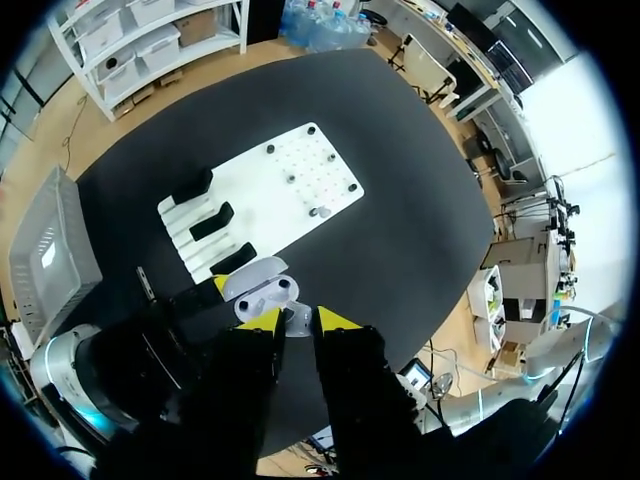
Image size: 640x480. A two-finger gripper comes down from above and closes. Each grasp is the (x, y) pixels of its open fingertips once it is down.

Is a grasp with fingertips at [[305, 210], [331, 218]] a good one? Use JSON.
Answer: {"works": true}

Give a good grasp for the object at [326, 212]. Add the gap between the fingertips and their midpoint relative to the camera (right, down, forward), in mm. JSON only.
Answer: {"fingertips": [[314, 226], [320, 204]], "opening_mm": 35, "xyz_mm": [15, -26, 308]}

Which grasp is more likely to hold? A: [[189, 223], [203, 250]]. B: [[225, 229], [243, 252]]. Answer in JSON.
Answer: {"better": "A", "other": "misses"}

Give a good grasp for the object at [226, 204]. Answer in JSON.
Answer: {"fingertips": [[206, 212], [221, 237]]}

